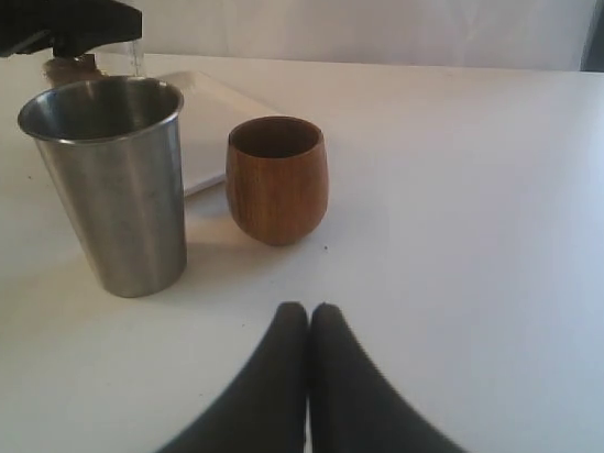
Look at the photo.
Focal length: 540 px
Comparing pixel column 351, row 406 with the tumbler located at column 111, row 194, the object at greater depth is the tumbler located at column 111, row 194.
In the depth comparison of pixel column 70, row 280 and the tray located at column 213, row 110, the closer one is pixel column 70, row 280.
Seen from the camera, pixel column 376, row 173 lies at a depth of 47.9cm.
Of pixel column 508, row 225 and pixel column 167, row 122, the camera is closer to pixel column 167, row 122.
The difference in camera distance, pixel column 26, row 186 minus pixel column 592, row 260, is 8.9cm.
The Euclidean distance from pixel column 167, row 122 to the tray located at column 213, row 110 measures 30.2cm.
